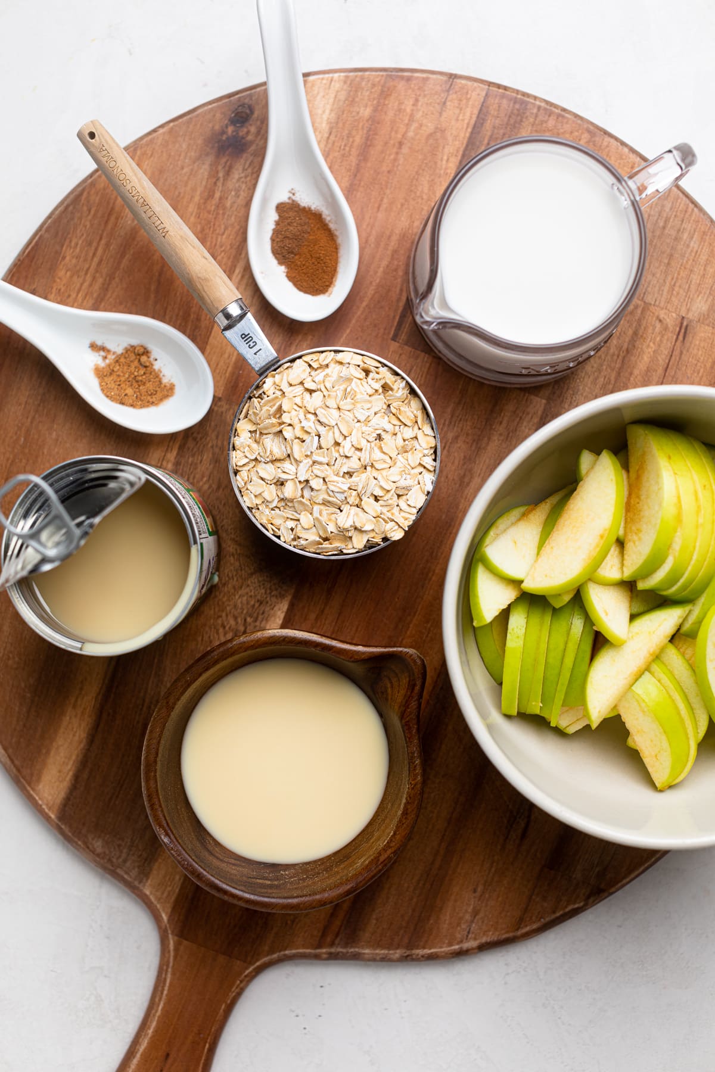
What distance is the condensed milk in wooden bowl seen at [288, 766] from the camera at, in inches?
17.1
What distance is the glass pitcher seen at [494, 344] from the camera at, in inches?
16.2
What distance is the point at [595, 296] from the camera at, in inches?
16.9
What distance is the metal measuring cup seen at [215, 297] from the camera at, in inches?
16.9
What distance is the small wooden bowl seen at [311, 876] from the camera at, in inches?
16.4
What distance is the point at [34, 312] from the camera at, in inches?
17.6
